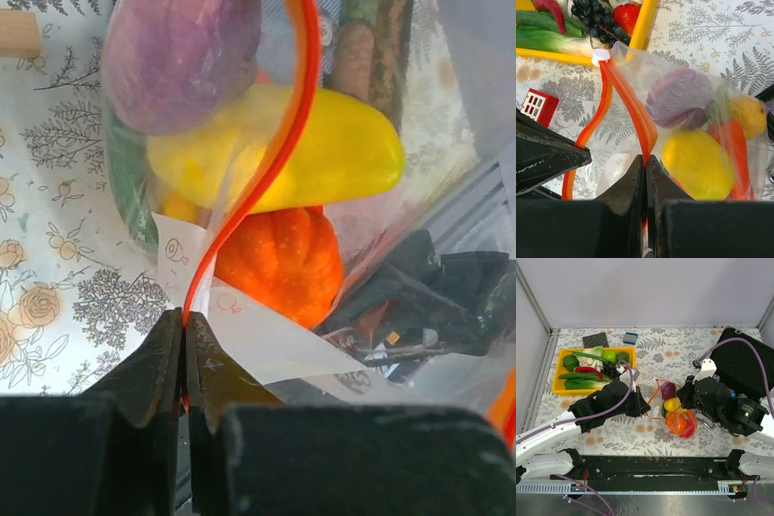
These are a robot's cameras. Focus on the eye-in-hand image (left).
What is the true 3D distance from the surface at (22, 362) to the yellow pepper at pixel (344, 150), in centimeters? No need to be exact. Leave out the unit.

23

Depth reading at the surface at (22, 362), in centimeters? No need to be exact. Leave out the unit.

28

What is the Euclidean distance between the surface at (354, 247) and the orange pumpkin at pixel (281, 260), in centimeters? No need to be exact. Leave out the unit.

27

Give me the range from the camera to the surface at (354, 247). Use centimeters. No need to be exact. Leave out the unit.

50

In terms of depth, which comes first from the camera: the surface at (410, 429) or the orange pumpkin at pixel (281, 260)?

surface at (410, 429)

